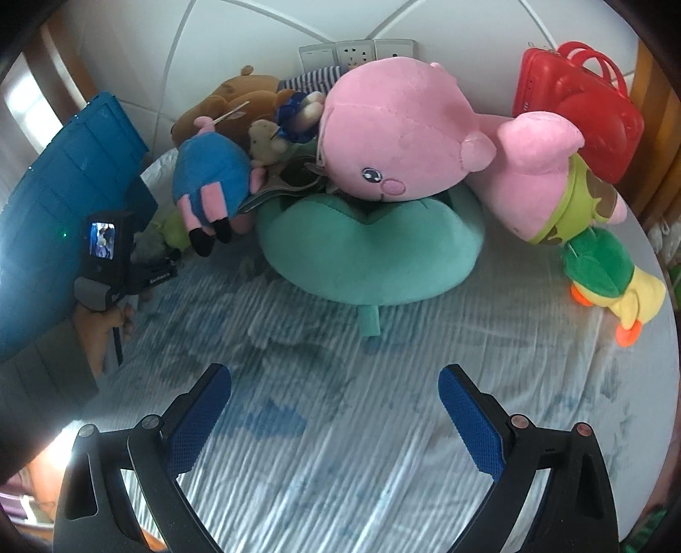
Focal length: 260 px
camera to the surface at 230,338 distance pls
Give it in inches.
~12.2 inches
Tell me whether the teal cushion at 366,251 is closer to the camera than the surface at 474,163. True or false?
false
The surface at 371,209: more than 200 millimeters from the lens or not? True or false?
true
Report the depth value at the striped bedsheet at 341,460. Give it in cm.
~22.9 centimeters
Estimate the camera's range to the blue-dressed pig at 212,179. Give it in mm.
~225 millimeters
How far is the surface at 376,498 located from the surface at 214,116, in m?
~0.488 meters
